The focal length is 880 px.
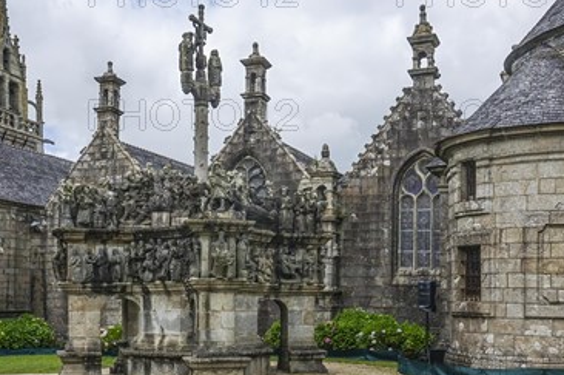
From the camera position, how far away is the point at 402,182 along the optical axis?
97.9ft

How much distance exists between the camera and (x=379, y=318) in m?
27.0

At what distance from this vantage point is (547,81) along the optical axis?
68.0 ft

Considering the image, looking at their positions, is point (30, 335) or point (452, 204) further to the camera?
point (30, 335)

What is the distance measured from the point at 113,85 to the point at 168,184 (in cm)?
1822

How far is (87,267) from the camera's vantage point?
1814 cm

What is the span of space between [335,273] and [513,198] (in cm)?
1070

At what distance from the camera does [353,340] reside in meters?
26.6

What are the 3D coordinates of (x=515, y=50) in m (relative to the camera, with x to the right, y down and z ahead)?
(6.44, -3.80, 24.54)

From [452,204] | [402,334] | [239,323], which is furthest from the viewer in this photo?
[402,334]

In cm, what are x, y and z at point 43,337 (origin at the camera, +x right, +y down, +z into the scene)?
(-828, 520, 3041)

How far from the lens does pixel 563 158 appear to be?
19470 mm

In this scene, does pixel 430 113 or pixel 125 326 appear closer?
pixel 125 326

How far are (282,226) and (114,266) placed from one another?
3.90 m

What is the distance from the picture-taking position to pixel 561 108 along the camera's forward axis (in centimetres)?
1959

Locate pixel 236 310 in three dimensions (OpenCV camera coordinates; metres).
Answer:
(-0.91, 2.46, 17.65)

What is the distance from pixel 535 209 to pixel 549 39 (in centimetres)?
556

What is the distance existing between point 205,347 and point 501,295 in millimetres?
6938

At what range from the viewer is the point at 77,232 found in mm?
18154

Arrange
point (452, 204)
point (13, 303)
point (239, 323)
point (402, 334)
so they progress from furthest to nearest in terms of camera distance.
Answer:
point (13, 303)
point (402, 334)
point (452, 204)
point (239, 323)

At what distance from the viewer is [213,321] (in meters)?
17.0

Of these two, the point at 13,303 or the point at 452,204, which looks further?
the point at 13,303

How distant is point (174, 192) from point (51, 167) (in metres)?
23.6
